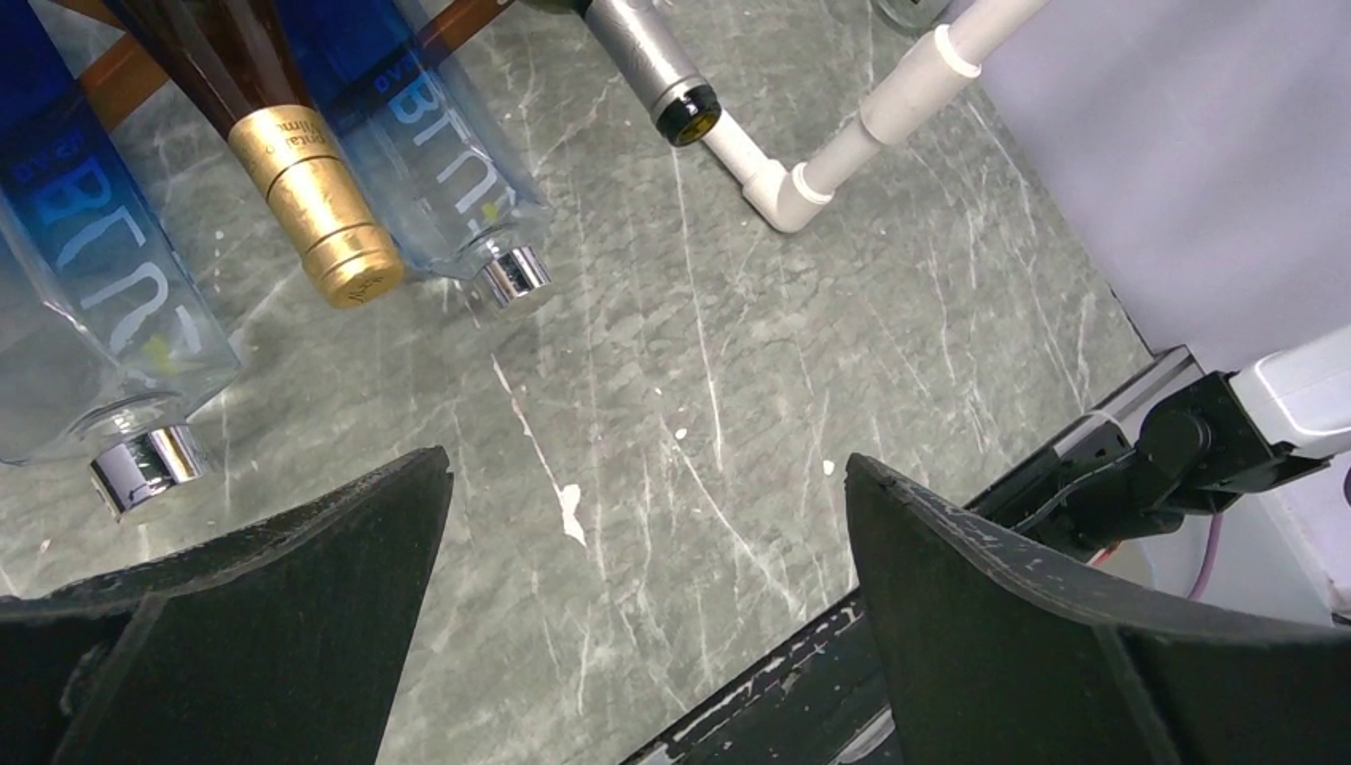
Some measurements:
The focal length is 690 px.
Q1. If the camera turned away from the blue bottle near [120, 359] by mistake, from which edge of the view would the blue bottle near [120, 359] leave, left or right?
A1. left

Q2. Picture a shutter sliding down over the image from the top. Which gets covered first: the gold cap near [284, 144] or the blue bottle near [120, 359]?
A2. the gold cap

